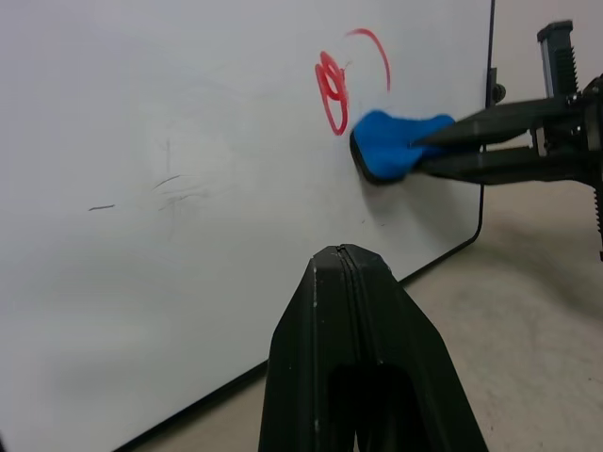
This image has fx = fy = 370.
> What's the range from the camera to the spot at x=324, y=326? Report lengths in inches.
2.5 inches
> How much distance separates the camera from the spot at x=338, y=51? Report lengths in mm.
170 millimeters
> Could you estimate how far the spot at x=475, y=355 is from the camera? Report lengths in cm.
19.1 centimeters
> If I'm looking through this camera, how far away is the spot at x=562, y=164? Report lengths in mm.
175 millimeters
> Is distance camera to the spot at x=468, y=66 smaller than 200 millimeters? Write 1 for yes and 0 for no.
0
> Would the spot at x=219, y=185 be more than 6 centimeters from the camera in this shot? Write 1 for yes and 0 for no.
1
